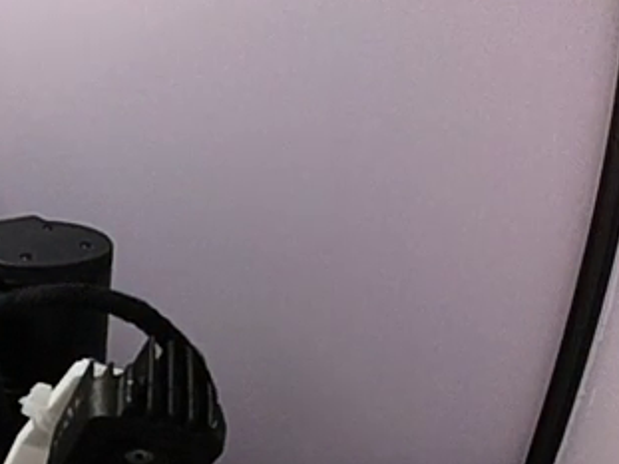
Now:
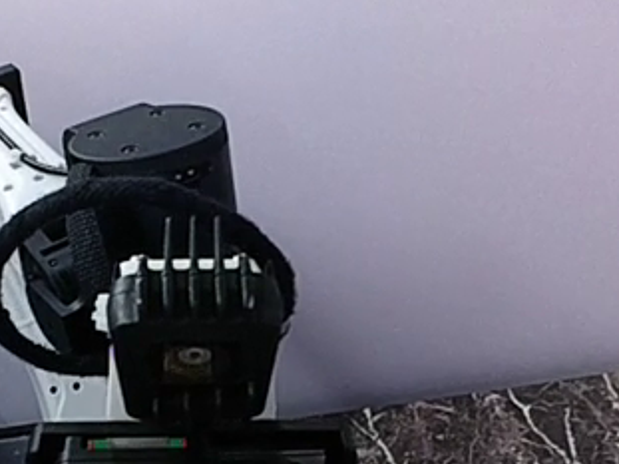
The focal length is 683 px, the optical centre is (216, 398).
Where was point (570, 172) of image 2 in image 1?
[379, 320]
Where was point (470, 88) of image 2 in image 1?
[301, 232]
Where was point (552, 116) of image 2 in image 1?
[372, 268]
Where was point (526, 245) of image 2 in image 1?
[327, 382]
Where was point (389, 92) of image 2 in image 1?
[226, 224]
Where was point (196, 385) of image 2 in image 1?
moved
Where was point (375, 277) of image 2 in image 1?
hidden
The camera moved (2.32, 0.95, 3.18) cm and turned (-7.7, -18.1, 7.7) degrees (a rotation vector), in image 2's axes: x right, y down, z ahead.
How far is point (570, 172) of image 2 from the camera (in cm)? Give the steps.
Same point in image 1: (379, 320)
Lens distortion: too large to triangulate
Depth by eye ~ 61.2 cm
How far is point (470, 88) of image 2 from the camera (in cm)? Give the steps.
Same point in image 1: (301, 232)
Lens distortion: too large to triangulate
Depth by eye ~ 57.5 cm
